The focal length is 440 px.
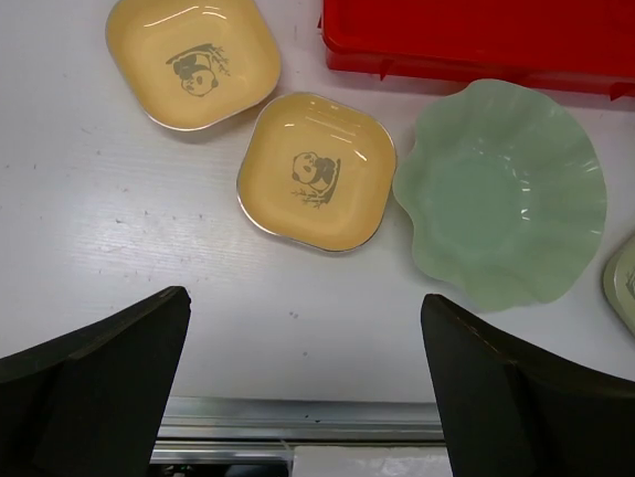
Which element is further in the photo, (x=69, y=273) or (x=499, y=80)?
(x=499, y=80)

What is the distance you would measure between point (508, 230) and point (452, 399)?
0.409m

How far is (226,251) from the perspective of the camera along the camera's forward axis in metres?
0.422

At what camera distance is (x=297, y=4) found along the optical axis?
18.24 inches

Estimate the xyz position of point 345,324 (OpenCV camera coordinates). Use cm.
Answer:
(2.8, 8.6, 43.5)

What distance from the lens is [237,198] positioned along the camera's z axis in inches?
15.69

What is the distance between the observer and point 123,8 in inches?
15.81

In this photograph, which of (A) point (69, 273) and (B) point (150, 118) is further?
(B) point (150, 118)

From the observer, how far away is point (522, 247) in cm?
47.8

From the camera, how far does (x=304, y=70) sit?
0.456 metres

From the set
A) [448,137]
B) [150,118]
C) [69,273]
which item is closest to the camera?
[69,273]

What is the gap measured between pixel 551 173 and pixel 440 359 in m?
0.422

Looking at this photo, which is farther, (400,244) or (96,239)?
(400,244)

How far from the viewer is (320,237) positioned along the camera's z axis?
0.432m

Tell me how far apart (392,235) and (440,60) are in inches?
6.86

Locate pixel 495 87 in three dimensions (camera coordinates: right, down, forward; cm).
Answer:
(17.6, -14.9, 42.9)

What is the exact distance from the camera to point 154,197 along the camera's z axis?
0.416m

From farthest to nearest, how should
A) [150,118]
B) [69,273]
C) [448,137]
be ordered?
[448,137], [150,118], [69,273]

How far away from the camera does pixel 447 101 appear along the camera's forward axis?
0.422m

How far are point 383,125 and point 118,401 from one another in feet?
1.362

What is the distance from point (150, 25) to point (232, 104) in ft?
0.359

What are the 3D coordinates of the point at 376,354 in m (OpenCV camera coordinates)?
(0.059, 0.118, 0.437)

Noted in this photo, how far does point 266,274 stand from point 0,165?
0.862 ft
